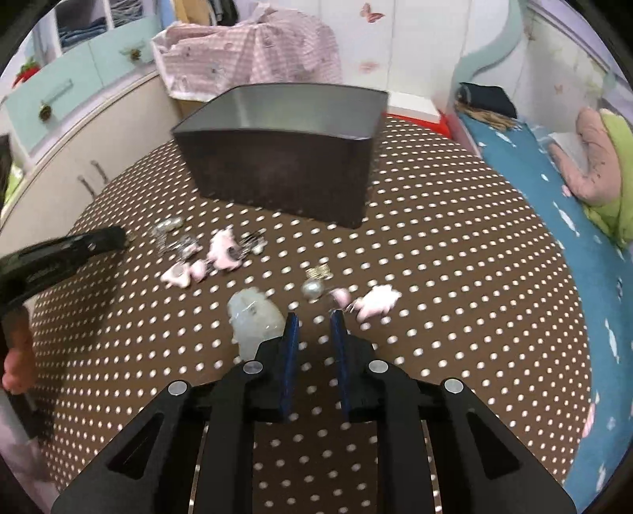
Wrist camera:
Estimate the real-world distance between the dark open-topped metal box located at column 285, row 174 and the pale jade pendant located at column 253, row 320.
about 8.8 cm

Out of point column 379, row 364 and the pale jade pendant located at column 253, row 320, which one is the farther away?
the pale jade pendant located at column 253, row 320

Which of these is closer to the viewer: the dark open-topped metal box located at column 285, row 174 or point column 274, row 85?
the dark open-topped metal box located at column 285, row 174

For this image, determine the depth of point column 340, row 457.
about 9.1 cm

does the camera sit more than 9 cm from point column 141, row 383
yes

